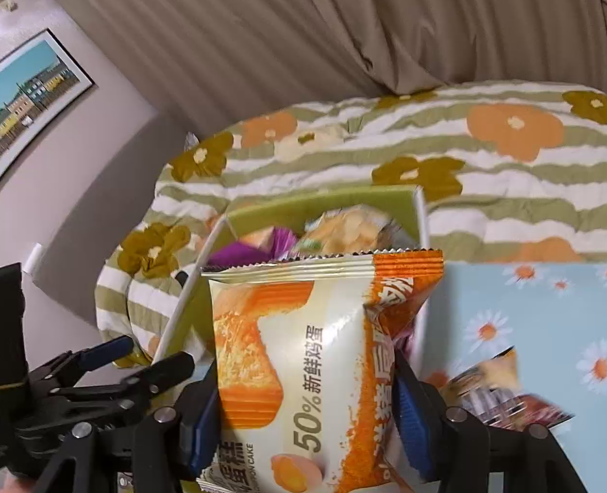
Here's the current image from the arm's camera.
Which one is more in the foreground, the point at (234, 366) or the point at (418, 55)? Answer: Should be the point at (234, 366).
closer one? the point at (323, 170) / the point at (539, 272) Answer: The point at (539, 272) is closest.
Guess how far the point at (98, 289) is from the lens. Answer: About 804 millimeters from the camera.
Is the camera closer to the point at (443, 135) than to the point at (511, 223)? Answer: no
